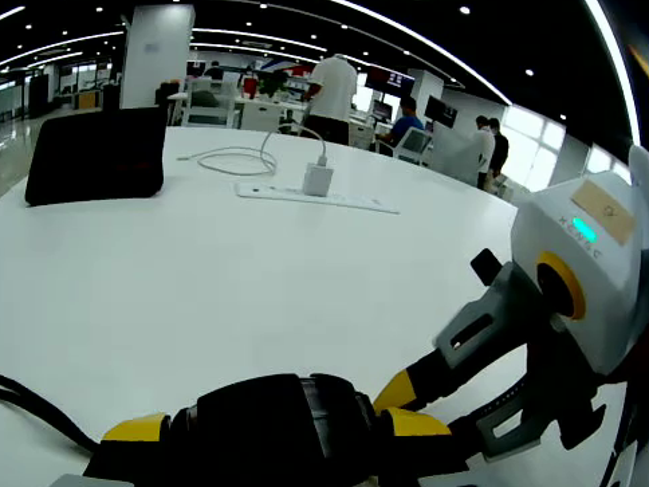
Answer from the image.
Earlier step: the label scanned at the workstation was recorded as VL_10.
how far is it the spot at (x=287, y=283) to the white charger block at (x=318, y=180)
Measure in centimetres. Round it. Digits only.
Answer:
24
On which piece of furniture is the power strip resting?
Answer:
On the white table
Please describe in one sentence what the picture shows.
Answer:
The picture shows a white table in an open office, with robotic grippers holding a dark object in the foreground, a charger on a power strip, a black object on the left, and several people in the background.
Would the white charger block at (x=318, y=180) be farther from the viewpoint than the white table at (x=211, y=286)? Return a boolean.
Answer:
true
In this image, is the spot at (x=396, y=134) over 200 centimeters away from the camera? Return a boolean.
Answer:
true
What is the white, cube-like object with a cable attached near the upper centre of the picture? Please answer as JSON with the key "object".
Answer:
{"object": "charger"}
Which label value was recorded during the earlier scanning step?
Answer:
VL_10
